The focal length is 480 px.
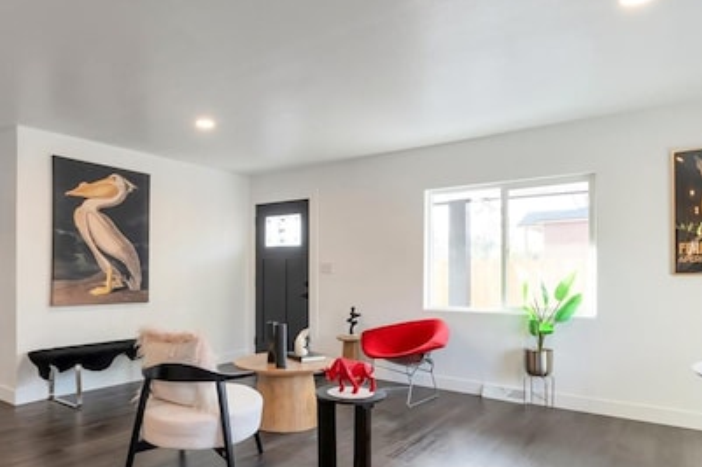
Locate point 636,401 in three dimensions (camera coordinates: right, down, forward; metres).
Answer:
(2.30, 1.38, 4.08)

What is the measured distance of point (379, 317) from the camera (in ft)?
17.7

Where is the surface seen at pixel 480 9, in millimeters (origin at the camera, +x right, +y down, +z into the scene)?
(637, -1120, 2606)

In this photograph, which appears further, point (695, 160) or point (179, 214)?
point (179, 214)

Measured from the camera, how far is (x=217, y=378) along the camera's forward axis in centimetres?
244

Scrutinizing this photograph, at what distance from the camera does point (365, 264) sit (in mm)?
5559

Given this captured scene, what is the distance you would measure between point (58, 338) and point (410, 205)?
375cm

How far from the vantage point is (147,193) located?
17.0ft

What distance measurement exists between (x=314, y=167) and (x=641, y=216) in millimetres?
3429

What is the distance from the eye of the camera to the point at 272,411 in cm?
348

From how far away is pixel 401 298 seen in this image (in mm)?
5267

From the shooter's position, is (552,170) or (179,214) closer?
(552,170)

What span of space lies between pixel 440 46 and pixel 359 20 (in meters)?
0.57

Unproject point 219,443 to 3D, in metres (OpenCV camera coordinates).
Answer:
(-0.71, 1.14, 2.49)

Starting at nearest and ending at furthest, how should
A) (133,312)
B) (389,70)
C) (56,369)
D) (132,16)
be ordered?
(132,16), (389,70), (56,369), (133,312)

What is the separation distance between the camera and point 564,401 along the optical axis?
14.3ft

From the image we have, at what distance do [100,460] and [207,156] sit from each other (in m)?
3.48

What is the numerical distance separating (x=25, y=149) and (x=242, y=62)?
8.15 ft

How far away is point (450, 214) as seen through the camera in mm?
5218

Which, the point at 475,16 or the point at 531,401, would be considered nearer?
the point at 475,16

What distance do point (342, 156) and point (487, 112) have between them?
187 cm

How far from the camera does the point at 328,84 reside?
3.51 meters

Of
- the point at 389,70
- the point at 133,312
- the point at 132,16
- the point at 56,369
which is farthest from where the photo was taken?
the point at 133,312
